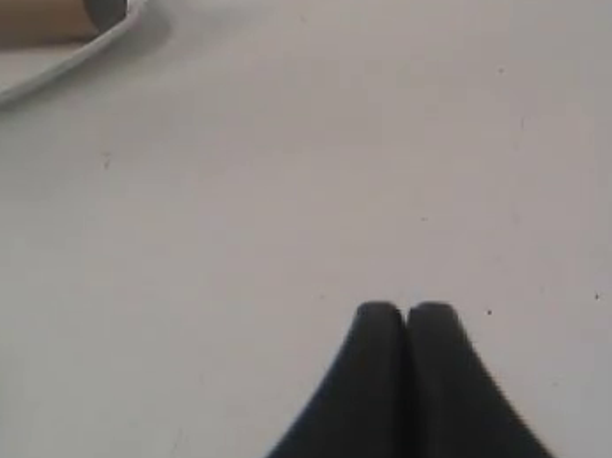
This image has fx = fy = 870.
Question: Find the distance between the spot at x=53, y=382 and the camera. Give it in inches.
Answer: The camera sees the spot at x=53, y=382 at a depth of 14.7 inches.

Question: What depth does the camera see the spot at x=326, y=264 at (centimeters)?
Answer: Measured from the camera, the spot at x=326, y=264 is 38.4 centimeters away.

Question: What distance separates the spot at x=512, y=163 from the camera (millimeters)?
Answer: The spot at x=512, y=163 appears at a camera distance of 403 millimeters.

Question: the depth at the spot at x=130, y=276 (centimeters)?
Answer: The estimated depth of the spot at x=130, y=276 from the camera is 41.3 centimeters.

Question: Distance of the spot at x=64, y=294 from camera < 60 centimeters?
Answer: Yes

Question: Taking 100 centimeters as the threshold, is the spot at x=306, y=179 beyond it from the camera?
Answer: No

